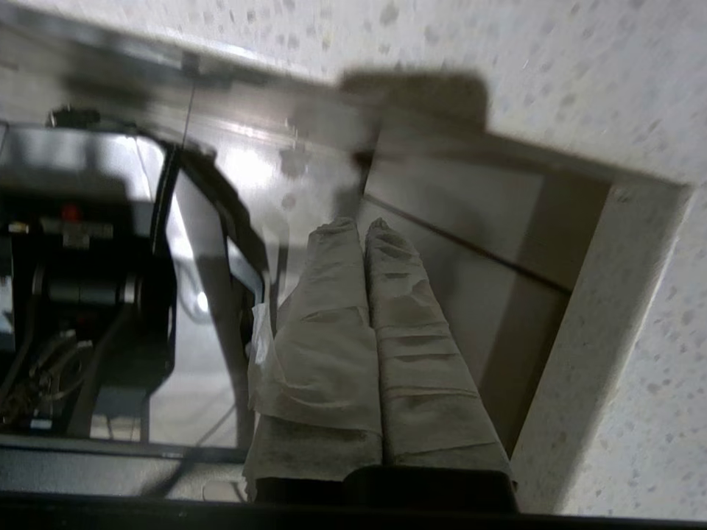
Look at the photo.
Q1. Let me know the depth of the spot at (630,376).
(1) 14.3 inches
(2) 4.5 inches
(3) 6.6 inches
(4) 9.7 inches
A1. 3

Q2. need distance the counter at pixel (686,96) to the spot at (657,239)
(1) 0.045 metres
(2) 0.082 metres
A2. 1

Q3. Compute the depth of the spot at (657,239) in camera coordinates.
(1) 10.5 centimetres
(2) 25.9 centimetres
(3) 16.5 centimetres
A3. 3

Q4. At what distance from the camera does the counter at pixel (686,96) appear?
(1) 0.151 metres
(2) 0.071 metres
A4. 1

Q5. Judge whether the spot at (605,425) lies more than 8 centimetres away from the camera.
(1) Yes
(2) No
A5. 1

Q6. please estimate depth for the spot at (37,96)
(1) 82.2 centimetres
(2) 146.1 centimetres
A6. 1

